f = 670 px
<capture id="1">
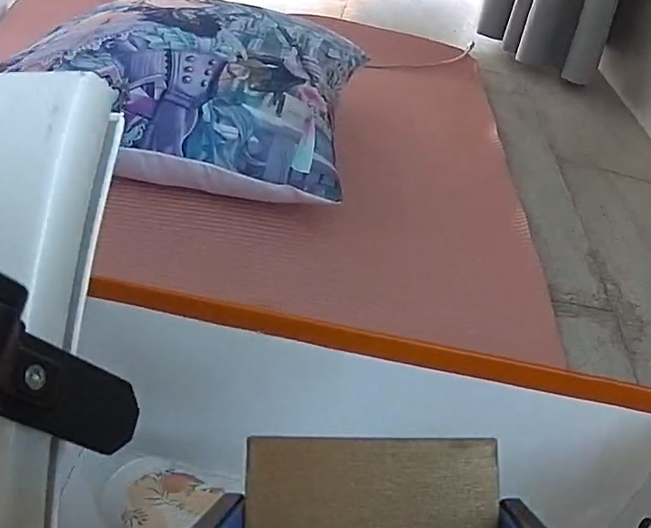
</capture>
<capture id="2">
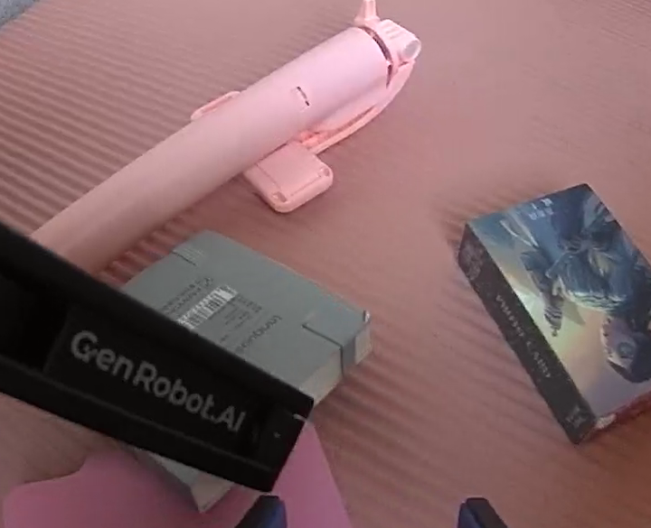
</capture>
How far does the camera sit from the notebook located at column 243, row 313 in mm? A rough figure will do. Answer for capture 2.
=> Approximately 213 mm.
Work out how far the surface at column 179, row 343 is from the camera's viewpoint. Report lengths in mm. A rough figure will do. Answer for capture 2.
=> Approximately 97 mm.
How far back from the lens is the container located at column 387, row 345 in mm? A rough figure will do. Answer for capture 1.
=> Approximately 269 mm.
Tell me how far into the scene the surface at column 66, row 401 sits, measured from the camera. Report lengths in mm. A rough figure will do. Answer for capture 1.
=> Approximately 134 mm.
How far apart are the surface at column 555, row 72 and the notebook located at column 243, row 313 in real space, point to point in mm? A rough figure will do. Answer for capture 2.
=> Approximately 220 mm.
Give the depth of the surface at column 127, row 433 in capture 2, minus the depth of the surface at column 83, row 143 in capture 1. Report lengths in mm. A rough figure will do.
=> -57 mm.
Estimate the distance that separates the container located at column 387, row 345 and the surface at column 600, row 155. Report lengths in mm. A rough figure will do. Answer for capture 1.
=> Approximately 640 mm.
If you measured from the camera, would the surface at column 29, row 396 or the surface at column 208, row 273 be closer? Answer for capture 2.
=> The surface at column 29, row 396.
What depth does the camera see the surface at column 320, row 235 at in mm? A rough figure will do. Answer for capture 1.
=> Approximately 534 mm.
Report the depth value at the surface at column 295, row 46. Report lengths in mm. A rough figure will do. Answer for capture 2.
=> Approximately 342 mm.
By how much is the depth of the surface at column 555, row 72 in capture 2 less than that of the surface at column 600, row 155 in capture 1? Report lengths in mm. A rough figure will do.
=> 467 mm.
